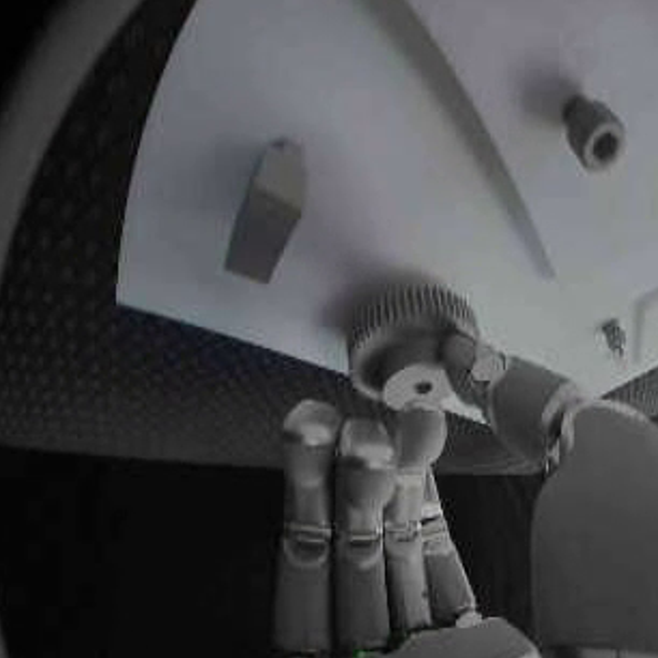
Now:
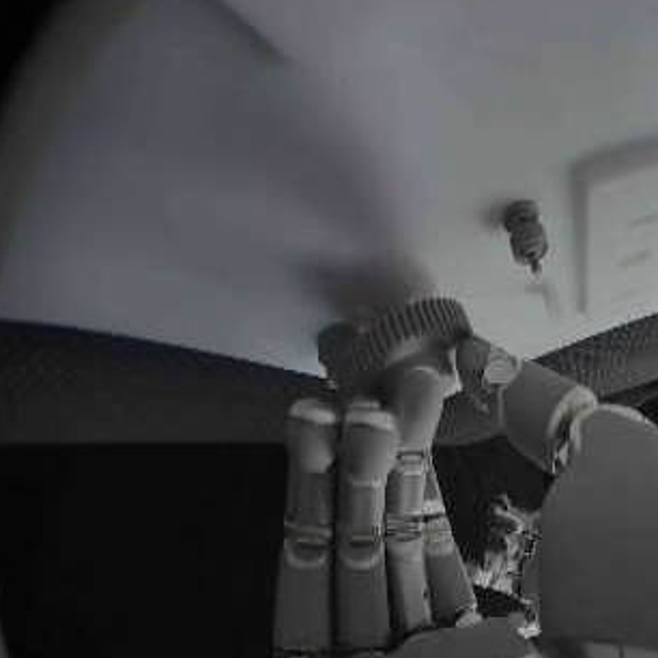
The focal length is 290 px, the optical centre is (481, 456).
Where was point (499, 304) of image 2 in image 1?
[586, 367]
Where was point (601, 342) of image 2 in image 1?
[641, 377]
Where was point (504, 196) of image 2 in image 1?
[601, 319]
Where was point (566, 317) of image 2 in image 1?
[626, 369]
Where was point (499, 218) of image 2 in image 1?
[597, 328]
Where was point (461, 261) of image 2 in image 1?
[573, 349]
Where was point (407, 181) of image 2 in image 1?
[562, 320]
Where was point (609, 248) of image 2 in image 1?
[651, 331]
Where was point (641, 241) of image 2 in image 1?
out of view
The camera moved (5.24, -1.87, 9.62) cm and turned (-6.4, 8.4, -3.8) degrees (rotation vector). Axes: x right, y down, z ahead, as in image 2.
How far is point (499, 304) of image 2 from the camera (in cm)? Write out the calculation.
In image 1: (586, 367)
Lens distortion: too large to triangulate
Depth ≈ 15.2 cm
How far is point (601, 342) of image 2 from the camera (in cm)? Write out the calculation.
In image 1: (641, 377)
Lens distortion: too large to triangulate
Depth ≈ 26.2 cm
